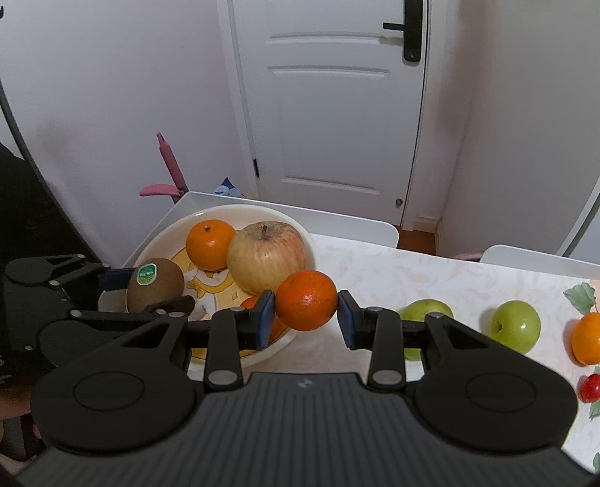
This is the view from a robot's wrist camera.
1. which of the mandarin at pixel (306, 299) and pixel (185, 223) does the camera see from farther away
Pixel (185, 223)
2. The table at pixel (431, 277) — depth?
~11 in
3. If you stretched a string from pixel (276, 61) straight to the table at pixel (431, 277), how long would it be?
~42 in
